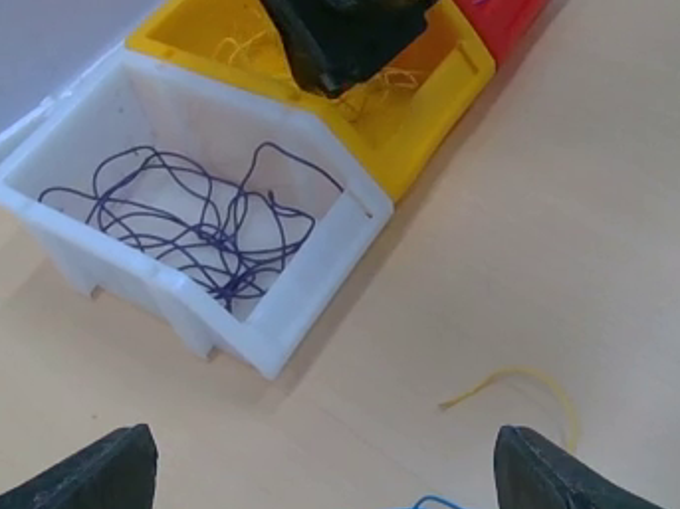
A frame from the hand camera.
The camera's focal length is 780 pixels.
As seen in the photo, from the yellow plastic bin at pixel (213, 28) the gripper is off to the right.
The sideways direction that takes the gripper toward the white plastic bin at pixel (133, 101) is left.
